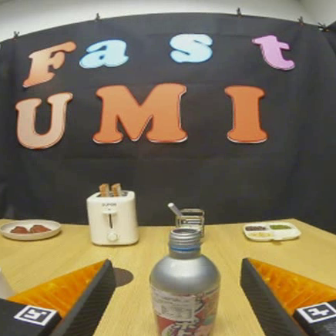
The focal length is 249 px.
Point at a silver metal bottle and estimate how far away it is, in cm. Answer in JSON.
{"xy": [185, 297], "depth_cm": 20.1}
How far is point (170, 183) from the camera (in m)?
0.90
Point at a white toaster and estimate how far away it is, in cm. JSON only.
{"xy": [111, 217], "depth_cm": 63.2}
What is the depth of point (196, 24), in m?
0.89
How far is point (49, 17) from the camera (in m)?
1.05
